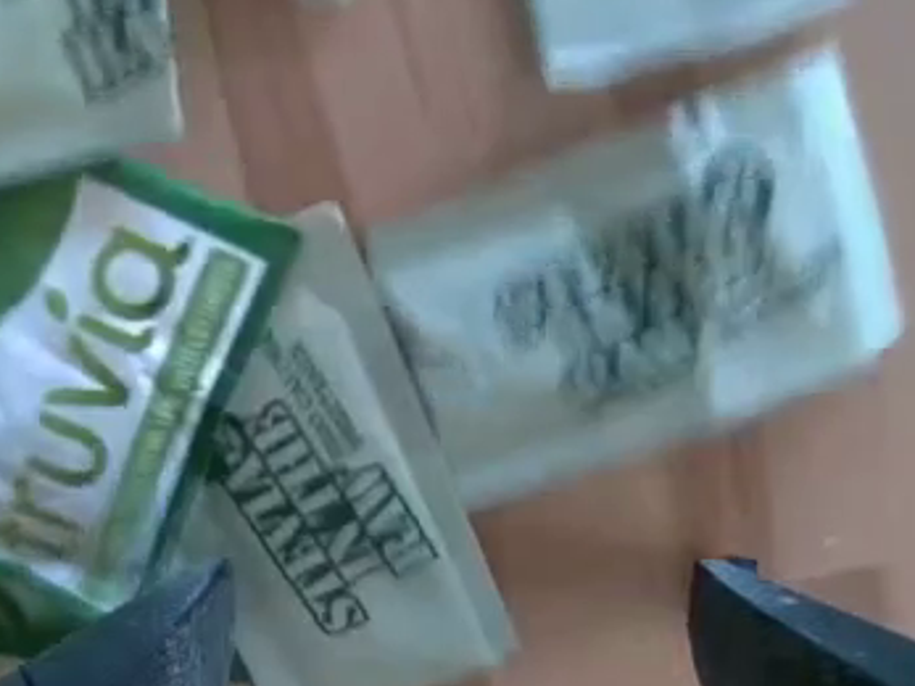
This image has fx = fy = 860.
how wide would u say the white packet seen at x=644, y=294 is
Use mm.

roughly 36 millimetres

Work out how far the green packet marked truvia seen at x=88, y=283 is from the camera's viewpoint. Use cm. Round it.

roughly 10 centimetres

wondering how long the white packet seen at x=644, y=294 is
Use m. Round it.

roughly 0.06 metres

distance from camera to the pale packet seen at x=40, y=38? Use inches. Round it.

roughly 4 inches

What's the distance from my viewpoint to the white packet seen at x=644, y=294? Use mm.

roughly 98 millimetres

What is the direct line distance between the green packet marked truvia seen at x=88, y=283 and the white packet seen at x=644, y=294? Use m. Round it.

roughly 0.06 metres

